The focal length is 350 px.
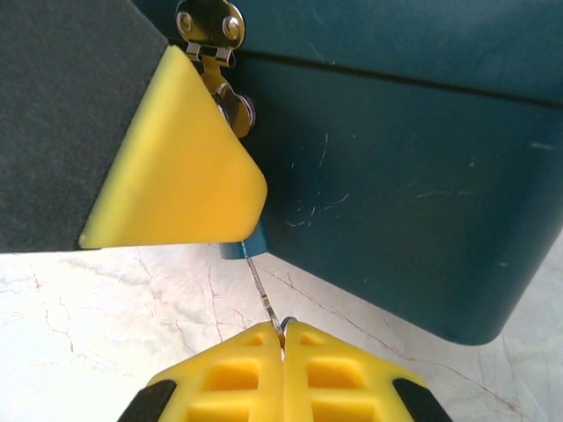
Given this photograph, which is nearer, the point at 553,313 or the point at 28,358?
the point at 553,313

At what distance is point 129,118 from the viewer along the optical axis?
4.9 cm

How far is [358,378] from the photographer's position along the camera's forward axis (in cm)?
6.8

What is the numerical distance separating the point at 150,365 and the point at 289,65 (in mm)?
147

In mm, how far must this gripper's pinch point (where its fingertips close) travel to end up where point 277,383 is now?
30

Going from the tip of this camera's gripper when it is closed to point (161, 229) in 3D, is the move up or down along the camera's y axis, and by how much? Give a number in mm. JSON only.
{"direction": "up", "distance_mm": 32}

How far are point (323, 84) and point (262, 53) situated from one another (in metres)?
0.017

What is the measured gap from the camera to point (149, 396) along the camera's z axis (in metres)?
0.060

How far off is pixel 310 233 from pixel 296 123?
0.099ft

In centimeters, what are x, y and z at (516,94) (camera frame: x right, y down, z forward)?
(4.0, -2.0, 5.7)

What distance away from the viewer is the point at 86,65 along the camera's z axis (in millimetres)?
45

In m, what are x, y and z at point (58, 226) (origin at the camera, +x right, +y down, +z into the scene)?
(-0.029, 0.002, 0.046)

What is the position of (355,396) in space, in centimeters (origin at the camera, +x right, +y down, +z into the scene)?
(1.3, 3.2, 5.9)

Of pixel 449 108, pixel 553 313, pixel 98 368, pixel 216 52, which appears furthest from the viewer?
pixel 98 368

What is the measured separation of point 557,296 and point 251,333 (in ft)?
0.445

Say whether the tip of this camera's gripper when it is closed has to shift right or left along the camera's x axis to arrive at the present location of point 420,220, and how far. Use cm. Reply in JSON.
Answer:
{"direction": "right", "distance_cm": 3.0}

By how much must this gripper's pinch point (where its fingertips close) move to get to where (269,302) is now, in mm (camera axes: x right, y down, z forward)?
(-5, 7, 68)

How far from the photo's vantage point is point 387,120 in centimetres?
6.9

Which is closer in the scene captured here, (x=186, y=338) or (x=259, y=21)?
(x=259, y=21)

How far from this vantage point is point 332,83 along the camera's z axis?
0.071 metres

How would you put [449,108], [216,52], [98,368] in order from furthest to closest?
[98,368] > [216,52] > [449,108]

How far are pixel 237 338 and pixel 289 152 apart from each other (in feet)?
0.155

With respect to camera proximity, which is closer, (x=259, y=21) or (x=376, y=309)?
(x=259, y=21)

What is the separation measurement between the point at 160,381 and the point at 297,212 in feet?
0.169

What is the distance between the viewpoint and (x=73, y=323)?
179 mm

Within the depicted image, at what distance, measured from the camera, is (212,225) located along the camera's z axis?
6.6cm

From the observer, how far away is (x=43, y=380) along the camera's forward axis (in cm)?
16.5
